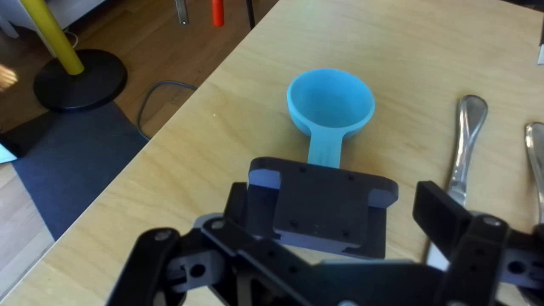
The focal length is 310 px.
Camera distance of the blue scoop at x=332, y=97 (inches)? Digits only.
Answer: 10.5
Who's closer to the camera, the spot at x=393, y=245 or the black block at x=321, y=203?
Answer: black block at x=321, y=203
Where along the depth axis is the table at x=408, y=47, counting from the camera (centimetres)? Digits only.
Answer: 34.2
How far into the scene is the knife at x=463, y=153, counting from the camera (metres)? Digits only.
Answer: 0.263
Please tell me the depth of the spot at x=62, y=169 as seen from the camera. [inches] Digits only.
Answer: 42.0
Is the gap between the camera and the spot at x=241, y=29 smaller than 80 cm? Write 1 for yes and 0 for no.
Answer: 0
